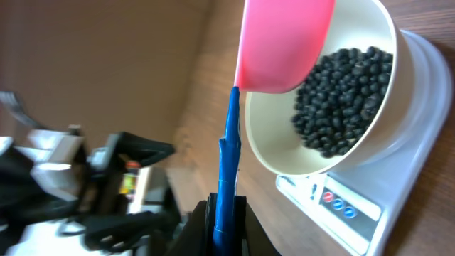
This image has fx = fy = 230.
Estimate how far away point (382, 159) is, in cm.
20.7
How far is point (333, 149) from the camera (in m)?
0.234
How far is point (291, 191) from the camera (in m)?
0.312
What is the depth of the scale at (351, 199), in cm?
21.6
